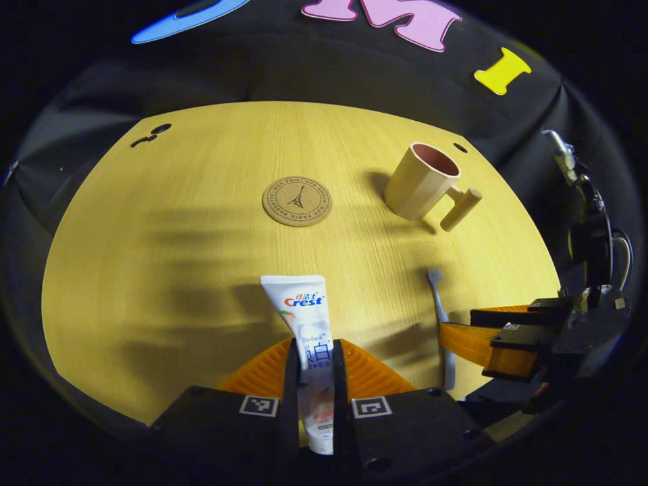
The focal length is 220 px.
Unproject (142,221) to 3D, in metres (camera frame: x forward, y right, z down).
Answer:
(0.208, -0.235, -0.035)

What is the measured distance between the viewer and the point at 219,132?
0.335m

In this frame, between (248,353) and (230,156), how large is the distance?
315 millimetres

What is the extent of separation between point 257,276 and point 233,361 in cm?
10.0

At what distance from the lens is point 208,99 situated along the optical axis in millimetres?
395

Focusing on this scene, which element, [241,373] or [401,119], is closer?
[241,373]

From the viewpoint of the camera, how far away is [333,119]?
0.436 meters

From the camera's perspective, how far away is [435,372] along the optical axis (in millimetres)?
183

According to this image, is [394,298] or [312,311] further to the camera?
[394,298]

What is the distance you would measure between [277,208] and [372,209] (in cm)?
13.0

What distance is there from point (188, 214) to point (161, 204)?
2.08 inches

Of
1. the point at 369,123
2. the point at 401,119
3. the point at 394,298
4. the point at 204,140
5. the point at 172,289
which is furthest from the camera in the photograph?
the point at 401,119

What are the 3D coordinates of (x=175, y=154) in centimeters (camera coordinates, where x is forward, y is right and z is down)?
(28.2, -25.5, -17.7)

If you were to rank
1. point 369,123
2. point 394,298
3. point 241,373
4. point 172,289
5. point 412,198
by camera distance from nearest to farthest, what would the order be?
1. point 241,373
2. point 172,289
3. point 394,298
4. point 412,198
5. point 369,123

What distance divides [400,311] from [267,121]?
462 millimetres

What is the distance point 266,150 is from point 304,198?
138 mm

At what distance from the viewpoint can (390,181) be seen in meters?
0.288

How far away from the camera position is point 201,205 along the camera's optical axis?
24.0 centimetres

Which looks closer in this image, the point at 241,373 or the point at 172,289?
the point at 241,373

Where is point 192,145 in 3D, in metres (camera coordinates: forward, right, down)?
(0.301, -0.236, -0.203)

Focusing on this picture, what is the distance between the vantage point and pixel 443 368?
0.616 feet

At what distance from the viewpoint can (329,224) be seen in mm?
262

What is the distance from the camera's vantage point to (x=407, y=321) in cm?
21.3
